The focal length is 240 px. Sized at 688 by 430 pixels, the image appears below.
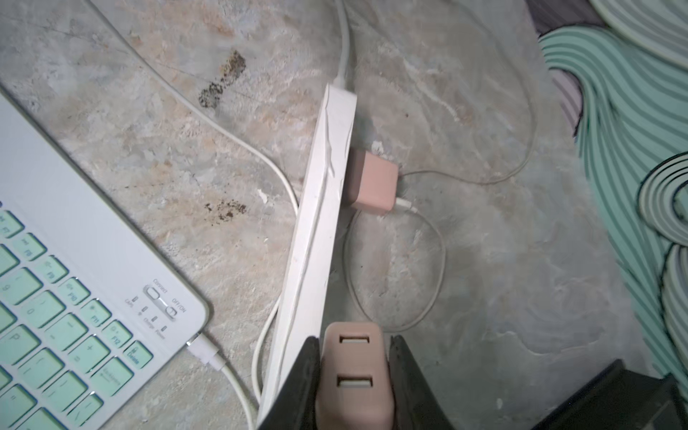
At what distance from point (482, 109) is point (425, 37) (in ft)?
0.336

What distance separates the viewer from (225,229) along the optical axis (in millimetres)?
179

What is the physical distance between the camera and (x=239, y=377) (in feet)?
0.545

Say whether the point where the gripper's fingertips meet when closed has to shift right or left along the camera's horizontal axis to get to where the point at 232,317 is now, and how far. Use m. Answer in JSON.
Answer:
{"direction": "left", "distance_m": 0.084}

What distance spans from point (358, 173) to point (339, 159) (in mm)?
26

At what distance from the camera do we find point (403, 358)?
0.067m

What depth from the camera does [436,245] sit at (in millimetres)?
234

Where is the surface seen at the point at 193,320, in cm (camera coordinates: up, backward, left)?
(-6.7, -16.0, 10.4)

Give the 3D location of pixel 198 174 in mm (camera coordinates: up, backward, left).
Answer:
(26, -179, 113)

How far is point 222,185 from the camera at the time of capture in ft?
0.601

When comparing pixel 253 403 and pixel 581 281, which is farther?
pixel 581 281

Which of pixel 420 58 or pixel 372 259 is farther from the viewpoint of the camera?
pixel 420 58

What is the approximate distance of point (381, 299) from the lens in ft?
0.680

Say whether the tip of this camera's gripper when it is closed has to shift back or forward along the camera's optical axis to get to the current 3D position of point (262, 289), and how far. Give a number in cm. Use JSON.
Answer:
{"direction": "forward", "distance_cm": 8.5}

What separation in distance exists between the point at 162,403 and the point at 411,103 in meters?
0.303

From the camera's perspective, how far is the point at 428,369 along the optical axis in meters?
0.210

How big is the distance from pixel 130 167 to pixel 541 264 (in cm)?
39.5

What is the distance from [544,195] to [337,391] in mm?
341

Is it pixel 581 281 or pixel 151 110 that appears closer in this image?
pixel 151 110

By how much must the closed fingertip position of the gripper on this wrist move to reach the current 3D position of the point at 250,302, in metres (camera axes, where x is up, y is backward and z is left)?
(-0.010, -0.081, 0.073)

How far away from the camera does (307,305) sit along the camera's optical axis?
0.145 metres

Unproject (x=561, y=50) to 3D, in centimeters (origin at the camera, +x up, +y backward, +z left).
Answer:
(22.7, -36.2, -31.7)

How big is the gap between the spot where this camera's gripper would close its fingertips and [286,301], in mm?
60

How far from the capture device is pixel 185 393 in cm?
15.5

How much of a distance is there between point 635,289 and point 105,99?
0.622 meters

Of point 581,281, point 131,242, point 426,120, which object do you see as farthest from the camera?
point 581,281

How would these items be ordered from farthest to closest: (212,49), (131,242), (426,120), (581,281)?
(581,281) → (426,120) → (212,49) → (131,242)
